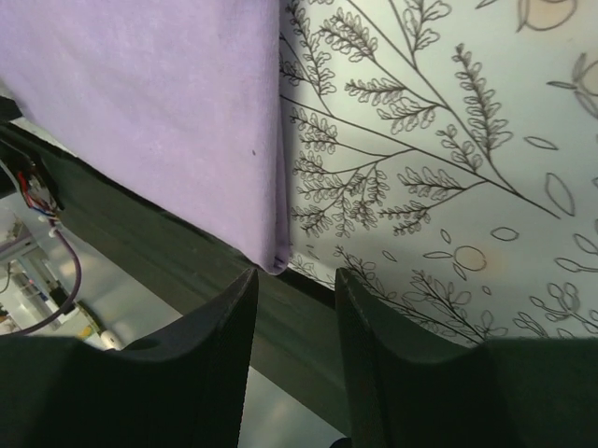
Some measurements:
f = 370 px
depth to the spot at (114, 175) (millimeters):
216
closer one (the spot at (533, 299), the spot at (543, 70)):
spot at (543, 70)
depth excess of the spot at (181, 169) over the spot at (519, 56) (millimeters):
93
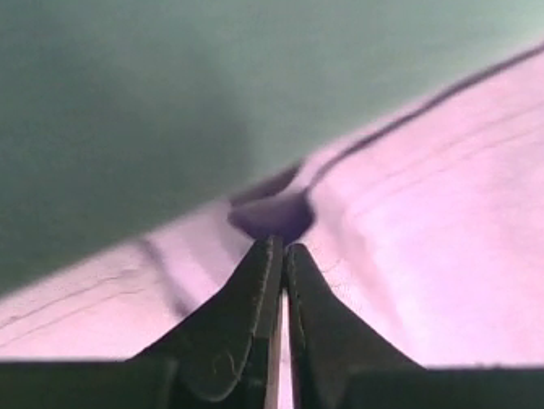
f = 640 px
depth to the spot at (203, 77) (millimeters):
61
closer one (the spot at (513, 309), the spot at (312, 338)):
spot at (312, 338)
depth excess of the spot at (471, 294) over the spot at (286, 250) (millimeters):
58
